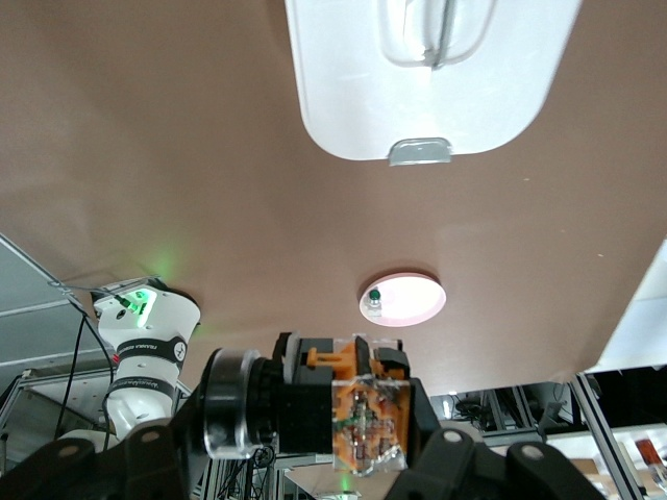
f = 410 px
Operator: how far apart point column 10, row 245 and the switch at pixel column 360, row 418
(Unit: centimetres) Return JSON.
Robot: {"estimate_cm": 84.7}
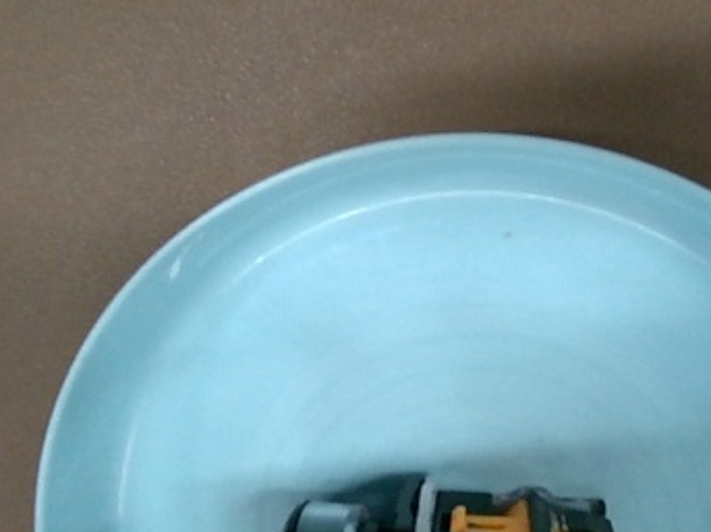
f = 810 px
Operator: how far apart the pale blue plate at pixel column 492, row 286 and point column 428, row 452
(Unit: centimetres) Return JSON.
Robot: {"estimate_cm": 4.0}
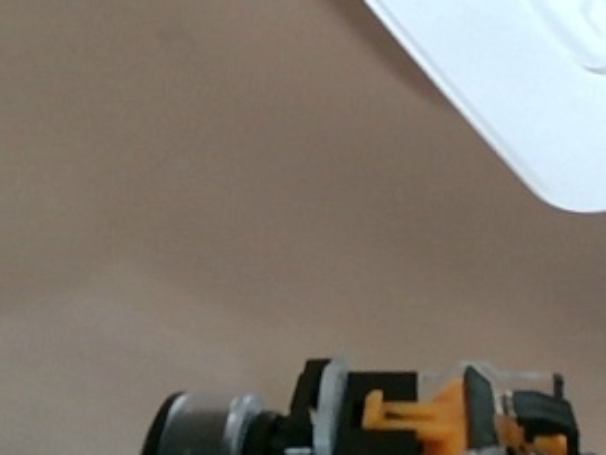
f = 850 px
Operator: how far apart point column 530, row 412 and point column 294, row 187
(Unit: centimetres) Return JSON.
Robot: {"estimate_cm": 59.5}
